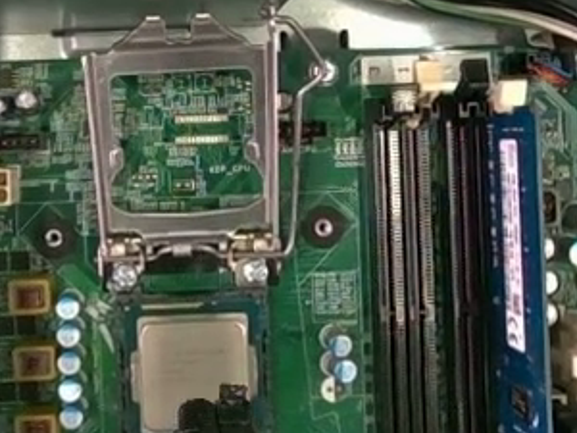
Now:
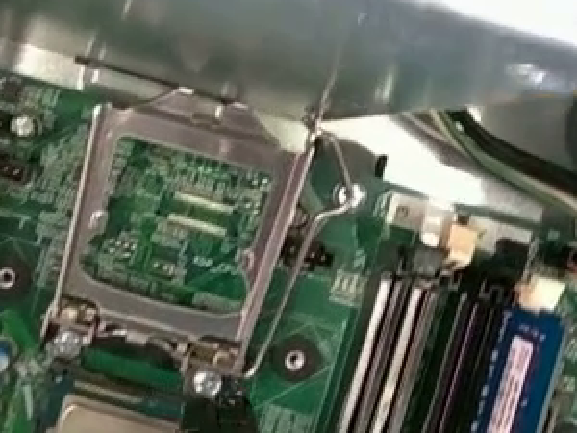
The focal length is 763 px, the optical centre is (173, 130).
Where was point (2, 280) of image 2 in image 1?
[51, 240]
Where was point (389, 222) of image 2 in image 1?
[365, 83]
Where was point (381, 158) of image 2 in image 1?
[343, 33]
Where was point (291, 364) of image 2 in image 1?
[321, 232]
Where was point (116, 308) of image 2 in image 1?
[156, 230]
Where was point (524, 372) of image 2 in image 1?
[515, 165]
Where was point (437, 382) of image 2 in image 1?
[450, 205]
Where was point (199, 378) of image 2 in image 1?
[247, 269]
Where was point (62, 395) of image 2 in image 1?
[134, 320]
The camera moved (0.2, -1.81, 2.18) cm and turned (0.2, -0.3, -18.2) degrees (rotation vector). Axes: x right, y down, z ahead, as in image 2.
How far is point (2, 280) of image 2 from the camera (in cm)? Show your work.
In image 1: (51, 240)
Lens distortion: small
With the camera's turn undone = (51, 240) rotated by (-0.2, 0.3, 18.2) degrees = (26, 200)
Disparity in y = 200 − 280 = -80 px
Pixels from centre = 200 − 130 = 70 px
Depth = (focal length × move down − pixels from centre × move ahead) ÷ disparity = (763 × (-1.81) − 70 × 2.18) ÷ (-80) = (-1381.03 − 152.6) ÷ (-80) = -1533.63 ÷ (-80) = 19.2 cm
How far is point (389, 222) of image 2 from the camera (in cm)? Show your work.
In image 1: (365, 83)
Lens distortion: small
With the camera's turn undone = (365, 83) rotated by (-0.2, 0.3, 18.2) degrees = (374, 149)
Disparity in y = 149 − 222 = -73 px
Pixels from centre = 149 − 130 = 19 px
Depth = (focal length × move down − pixels from centre × move ahead) ÷ disparity = (763 × (-1.81) − 19 × 2.18) ÷ (-73) = (-1381.03 − 41.42) ÷ (-73) = -1422.45 ÷ (-73) = 19.5 cm
